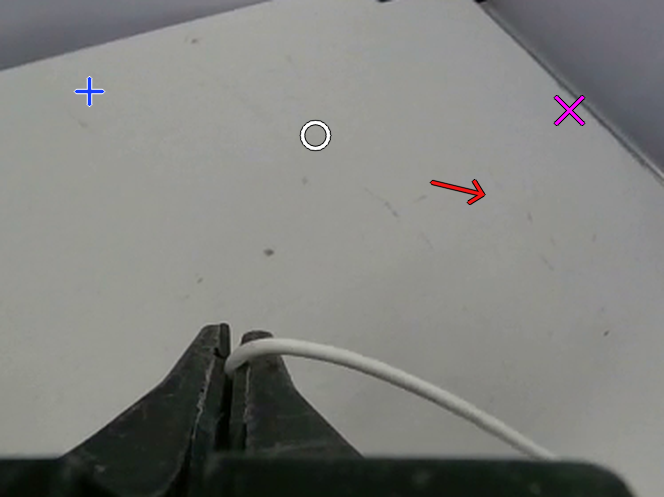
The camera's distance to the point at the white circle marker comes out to 56 cm.
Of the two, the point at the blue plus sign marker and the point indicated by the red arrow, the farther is the point indicated by the red arrow.
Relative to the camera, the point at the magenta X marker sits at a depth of 70 cm.
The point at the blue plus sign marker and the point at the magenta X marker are 45 cm apart.
